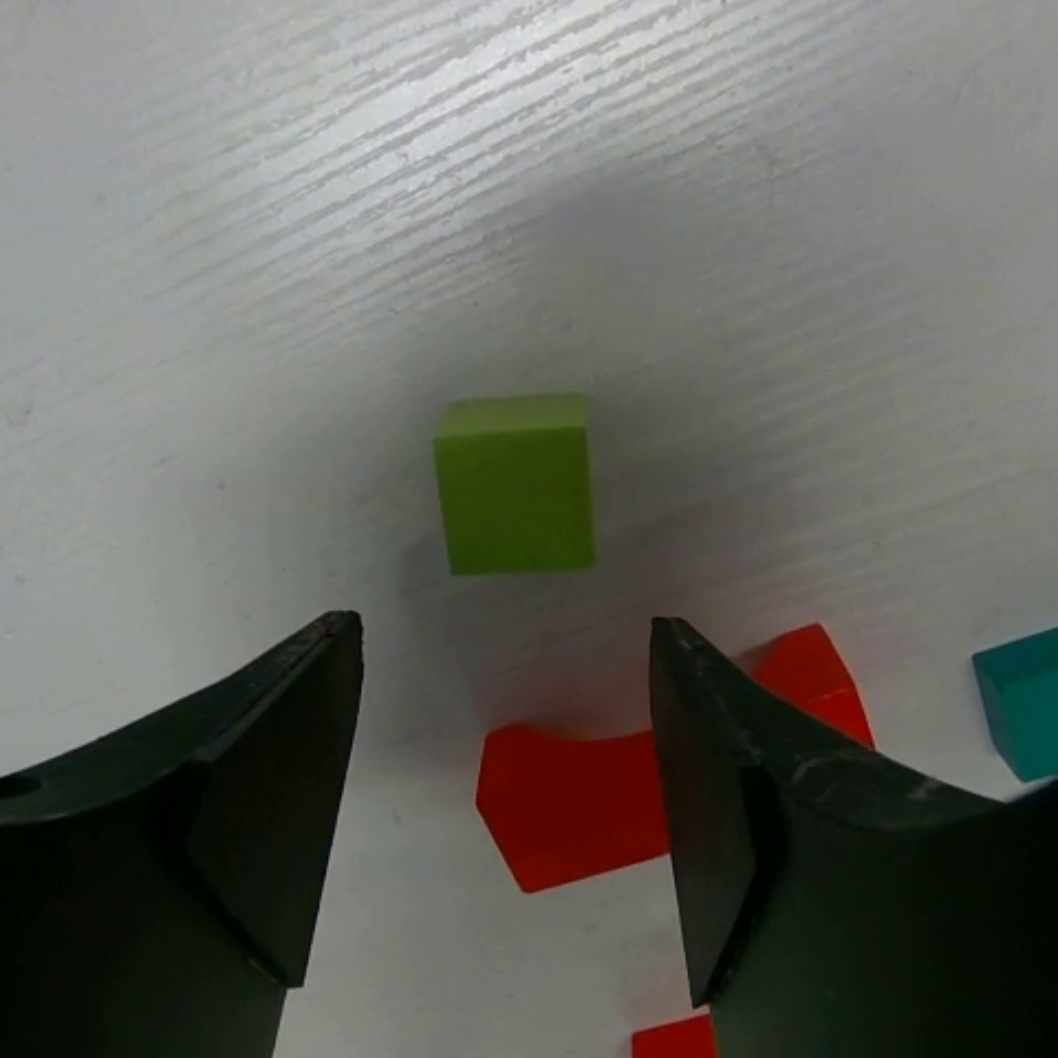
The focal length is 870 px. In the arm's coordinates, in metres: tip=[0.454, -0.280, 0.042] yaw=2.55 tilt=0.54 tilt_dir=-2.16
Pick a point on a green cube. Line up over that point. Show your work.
Green cube: pixel (516, 483)
Spot straight below the gripper: (507, 576)
Error right in the image ≈ 0.003 m
Error up in the image ≈ 0.026 m
Image right, in the arm's axes = (cos(yaw), sin(yaw)) = (cos(2.55), sin(2.55)) = (-0.830, 0.558)
Image up, in the arm's axes = (-sin(yaw), cos(yaw)) = (-0.558, -0.830)
Move = error right * image right + error up * image up = 0.003 * (-0.830, 0.558) + 0.026 * (-0.558, -0.830) = (-0.017, -0.020) m
Target = tip + move = (0.454, -0.280) + (-0.017, -0.020) = (0.437, -0.300) m
Distance to move = sqrt((-0.017)^2 + (-0.020)^2) = 0.026 m
Lined up before moving (within 0.02 m)? 0.026 >= 0.02, so no
